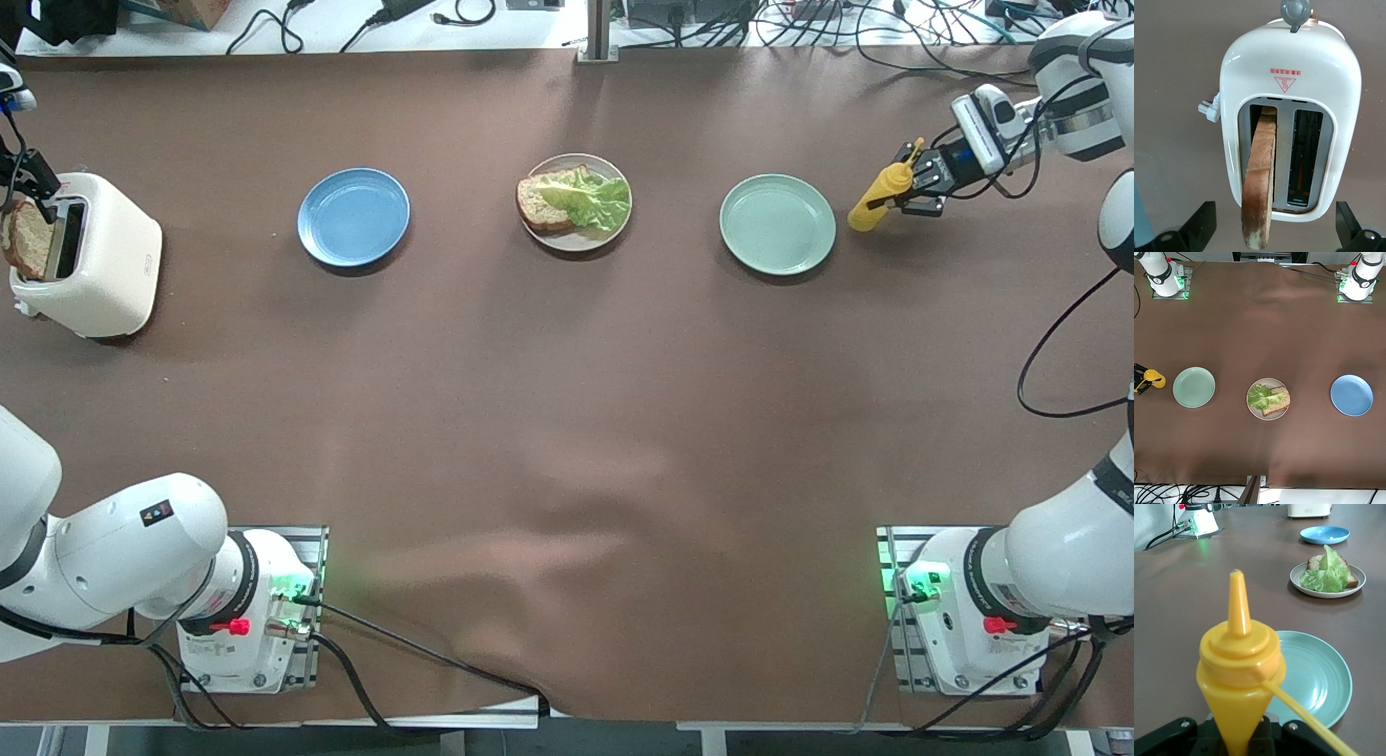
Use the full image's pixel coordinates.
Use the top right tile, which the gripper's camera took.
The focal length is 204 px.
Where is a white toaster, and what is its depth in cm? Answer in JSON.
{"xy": [1290, 79], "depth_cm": 16.3}
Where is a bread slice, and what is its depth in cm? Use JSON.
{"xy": [1260, 178], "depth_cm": 15.0}
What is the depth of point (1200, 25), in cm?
30.4
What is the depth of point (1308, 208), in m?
0.245
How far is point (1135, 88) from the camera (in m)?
0.371
